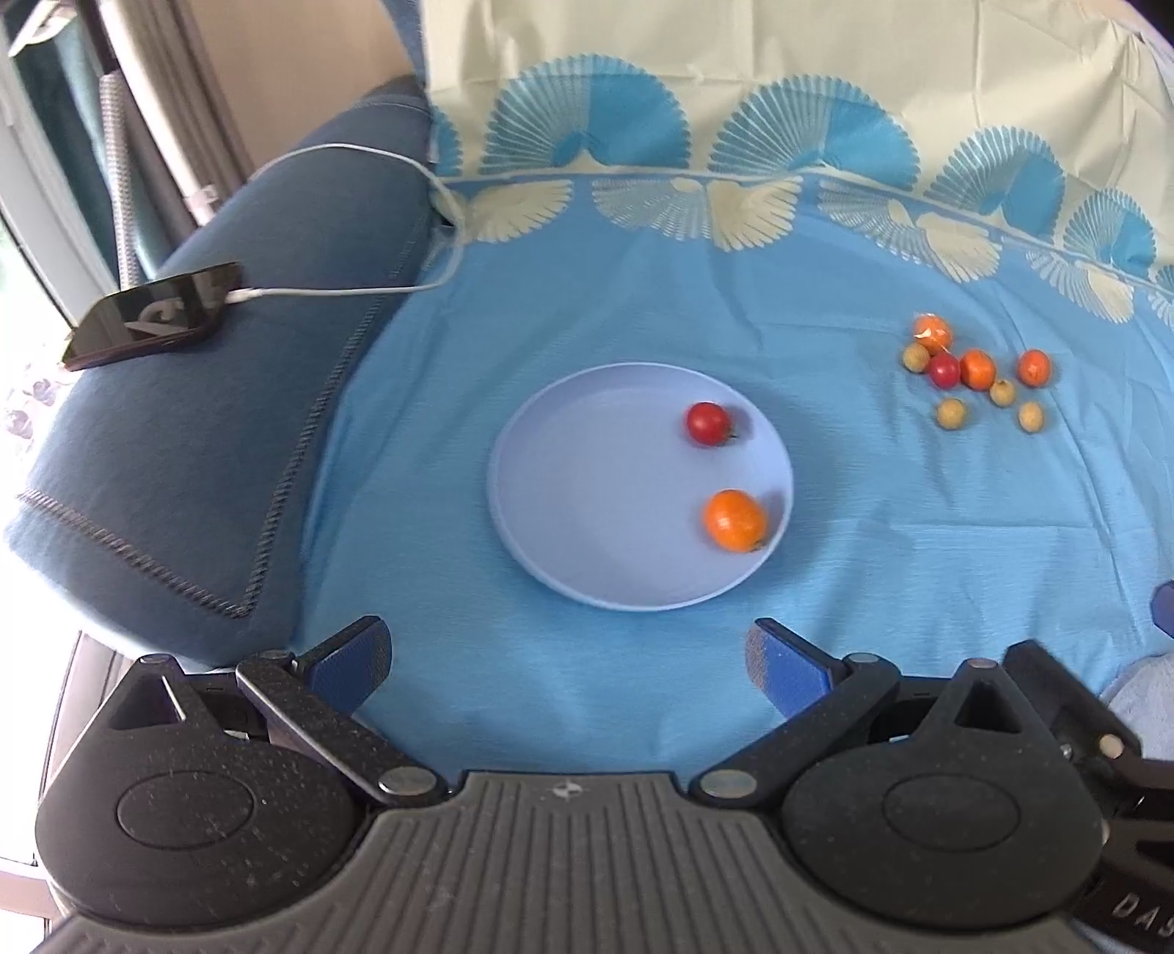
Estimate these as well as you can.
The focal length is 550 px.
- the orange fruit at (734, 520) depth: 31.5 cm
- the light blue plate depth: 35.7 cm
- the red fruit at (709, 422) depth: 36.4 cm
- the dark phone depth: 27.8 cm
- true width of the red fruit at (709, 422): 3.4 cm
